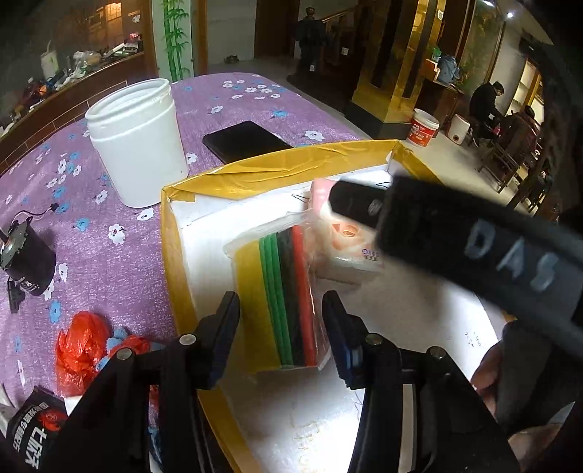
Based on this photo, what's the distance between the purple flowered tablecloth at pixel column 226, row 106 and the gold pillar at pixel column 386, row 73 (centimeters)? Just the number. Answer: 183.2
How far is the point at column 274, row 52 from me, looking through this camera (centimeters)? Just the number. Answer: 348.4
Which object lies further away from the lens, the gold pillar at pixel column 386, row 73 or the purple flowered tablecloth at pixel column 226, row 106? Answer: gold pillar
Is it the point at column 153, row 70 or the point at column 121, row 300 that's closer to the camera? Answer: point at column 121, row 300
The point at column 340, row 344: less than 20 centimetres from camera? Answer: yep
